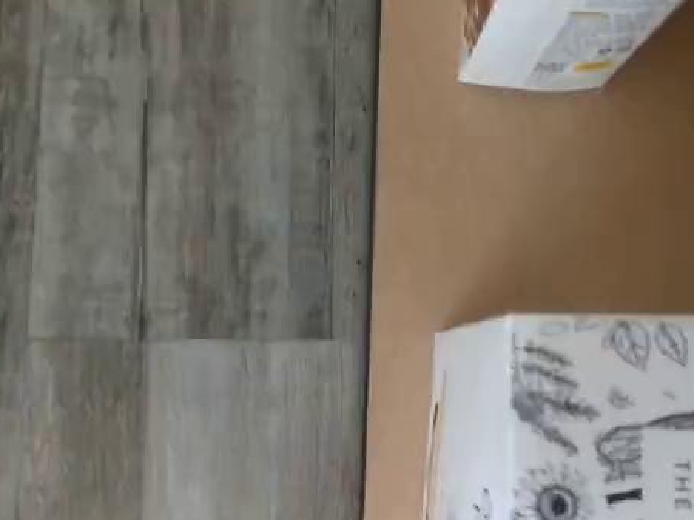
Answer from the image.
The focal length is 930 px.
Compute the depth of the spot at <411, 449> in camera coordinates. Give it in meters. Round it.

approximately 0.35 meters

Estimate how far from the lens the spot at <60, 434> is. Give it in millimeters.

approximately 426 millimeters

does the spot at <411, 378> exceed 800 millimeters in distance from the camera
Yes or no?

no

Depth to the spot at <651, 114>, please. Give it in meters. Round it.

approximately 0.36 meters

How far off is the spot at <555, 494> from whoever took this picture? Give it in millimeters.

approximately 171 millimeters

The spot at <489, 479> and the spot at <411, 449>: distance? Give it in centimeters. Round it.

approximately 16 centimeters

